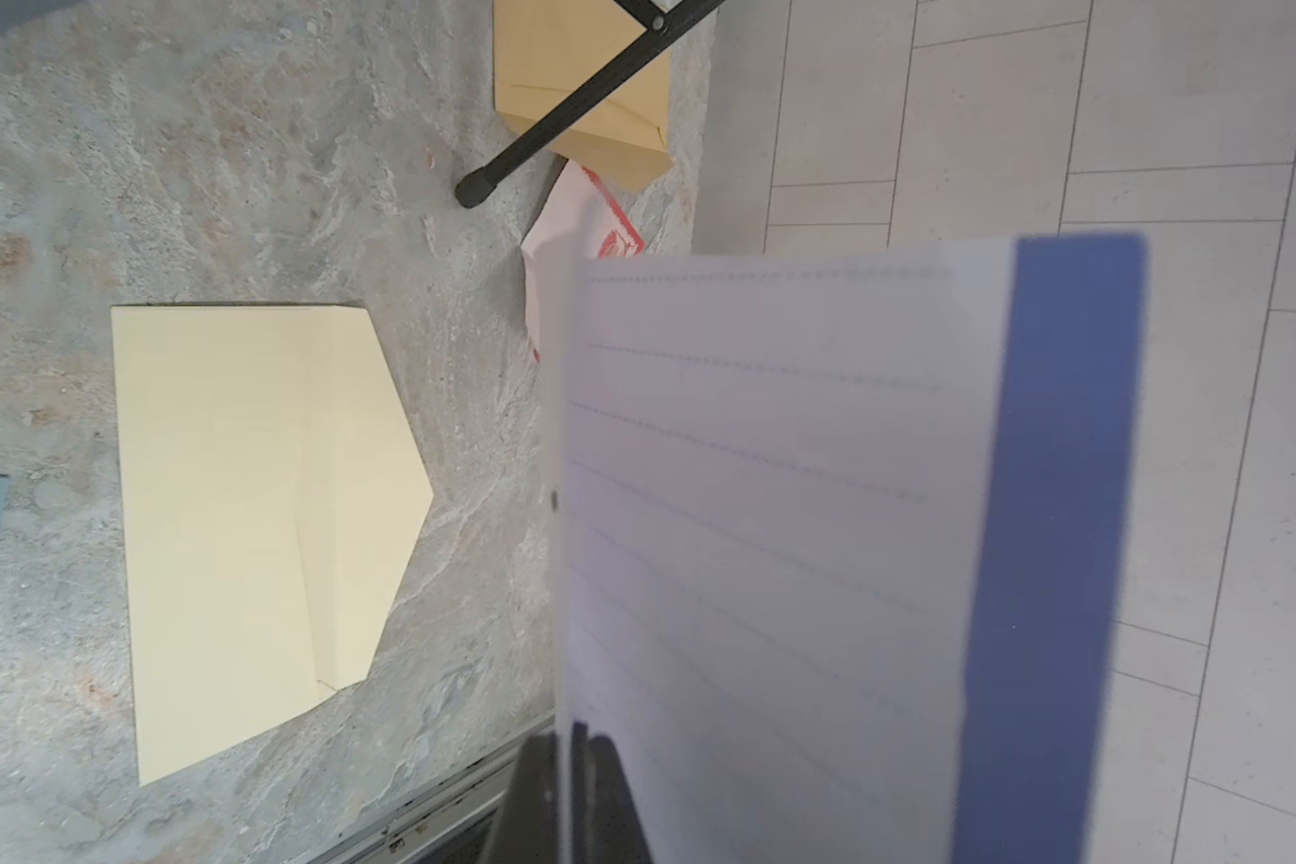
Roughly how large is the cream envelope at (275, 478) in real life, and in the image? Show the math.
Physical size ≈ 22.1 cm
Edge pixels: (265, 306), (289, 718)
Size in the image = √((289 - 265)² + (718 - 306)²) = 413 px
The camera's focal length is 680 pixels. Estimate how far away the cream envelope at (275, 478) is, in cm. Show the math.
Distance from the camera = focal length · physical size / size in the image = 680 · 22.1 / 413 = 36.4 cm
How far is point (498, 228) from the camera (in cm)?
47.1
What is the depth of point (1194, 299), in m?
0.51
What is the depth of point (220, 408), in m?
0.34
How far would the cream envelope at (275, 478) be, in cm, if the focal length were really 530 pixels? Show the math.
Distance from the camera = focal length · physical size / size in the image = 530 · 22.1 / 413 = 28.4 cm
